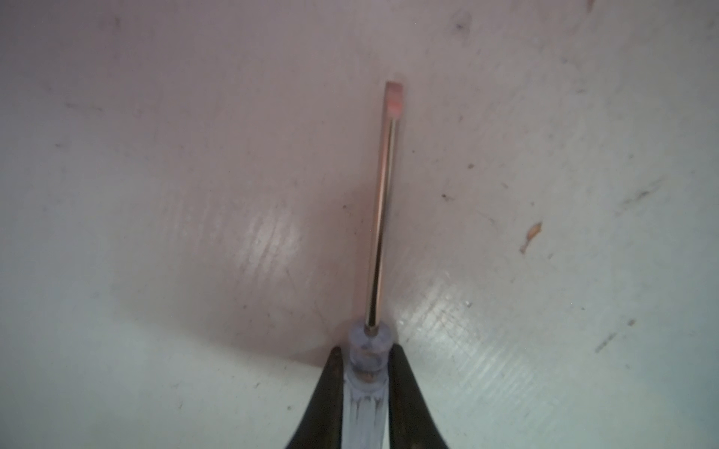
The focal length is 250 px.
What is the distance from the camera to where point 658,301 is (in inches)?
3.55

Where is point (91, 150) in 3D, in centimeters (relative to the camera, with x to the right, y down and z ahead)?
(-7.9, -1.9, 7.3)

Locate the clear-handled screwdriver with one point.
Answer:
[383, 195]

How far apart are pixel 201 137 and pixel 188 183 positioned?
0.014 meters

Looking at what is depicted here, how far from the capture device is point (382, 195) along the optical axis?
7.8 centimetres

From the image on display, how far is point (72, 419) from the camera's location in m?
0.102

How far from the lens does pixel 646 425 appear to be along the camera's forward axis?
0.109 metres

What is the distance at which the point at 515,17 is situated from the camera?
6.5cm

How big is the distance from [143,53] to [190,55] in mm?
12

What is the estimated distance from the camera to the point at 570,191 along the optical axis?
3.07 inches

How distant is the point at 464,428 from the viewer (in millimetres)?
108

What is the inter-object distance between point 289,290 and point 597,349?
0.387 feet

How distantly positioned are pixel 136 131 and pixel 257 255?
0.155 feet

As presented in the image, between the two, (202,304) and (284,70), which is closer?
(284,70)

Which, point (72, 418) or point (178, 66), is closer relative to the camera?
point (178, 66)

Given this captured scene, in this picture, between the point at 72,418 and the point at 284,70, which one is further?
the point at 72,418

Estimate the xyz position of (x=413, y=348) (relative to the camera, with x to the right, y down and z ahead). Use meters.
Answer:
(0.020, 0.046, 0.097)

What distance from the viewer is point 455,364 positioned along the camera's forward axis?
0.099 m
